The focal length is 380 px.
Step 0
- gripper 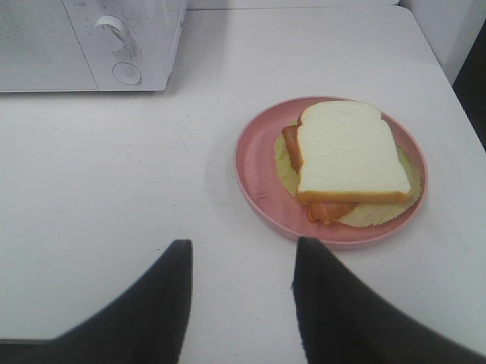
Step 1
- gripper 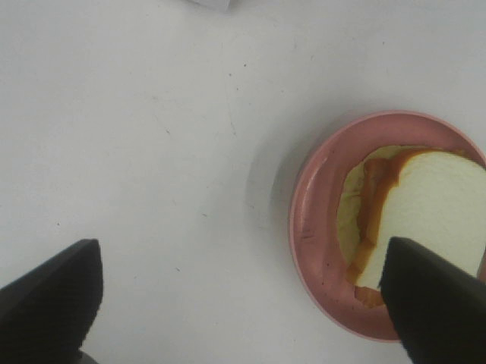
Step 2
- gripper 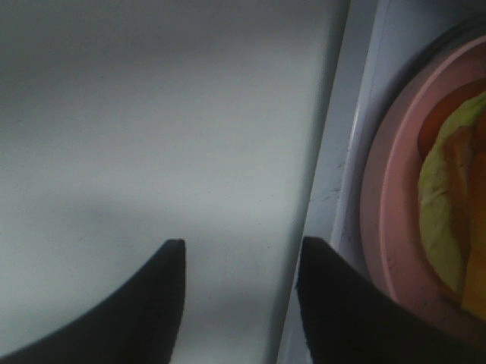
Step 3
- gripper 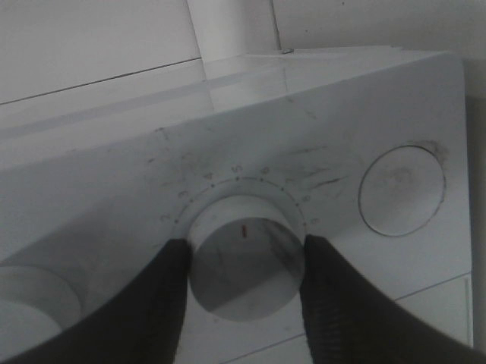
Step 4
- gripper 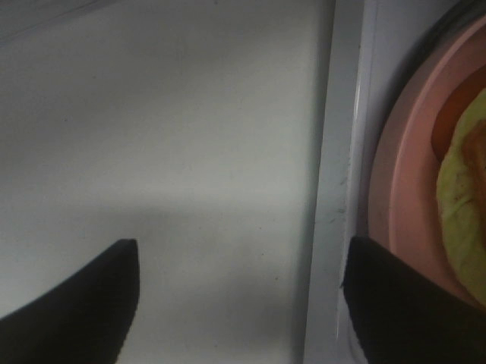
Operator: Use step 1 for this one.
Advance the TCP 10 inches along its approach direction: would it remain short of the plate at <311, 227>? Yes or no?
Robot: No
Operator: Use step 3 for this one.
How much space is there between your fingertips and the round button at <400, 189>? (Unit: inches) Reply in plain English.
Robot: That's about 2.7 inches.
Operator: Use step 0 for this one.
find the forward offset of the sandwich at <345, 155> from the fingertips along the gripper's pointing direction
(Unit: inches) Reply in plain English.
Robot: Approx. 10.6 inches.
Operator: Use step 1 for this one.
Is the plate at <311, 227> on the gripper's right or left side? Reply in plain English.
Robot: Right, no doubt.
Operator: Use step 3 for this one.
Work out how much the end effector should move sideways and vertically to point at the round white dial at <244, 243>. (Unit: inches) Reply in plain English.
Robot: Jog 0.0 inches right and 0.4 inches up.
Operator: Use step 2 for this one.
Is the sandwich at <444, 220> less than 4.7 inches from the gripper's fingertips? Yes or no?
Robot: No
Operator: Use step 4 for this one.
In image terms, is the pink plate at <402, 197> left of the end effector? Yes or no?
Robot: No
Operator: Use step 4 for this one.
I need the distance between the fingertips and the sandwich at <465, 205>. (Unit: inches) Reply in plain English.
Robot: 5.5 inches away.
